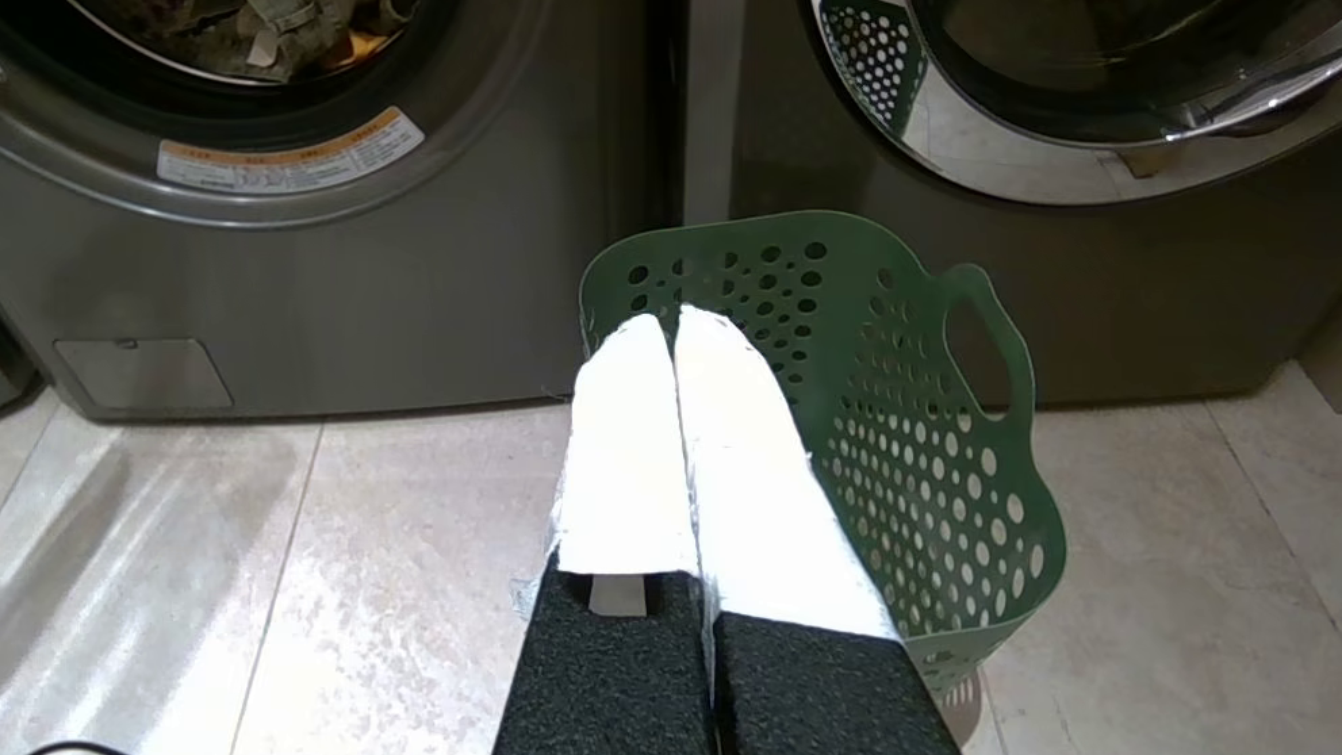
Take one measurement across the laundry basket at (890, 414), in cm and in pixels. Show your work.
Real size ≈ 38.8 cm
Endpoints: (703, 226), (1057, 582)
Size in the image = √((1057 − 703)² + (582 − 226)²) = 502 px
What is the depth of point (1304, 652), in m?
0.800
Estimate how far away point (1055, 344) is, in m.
0.911
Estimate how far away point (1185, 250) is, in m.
0.815
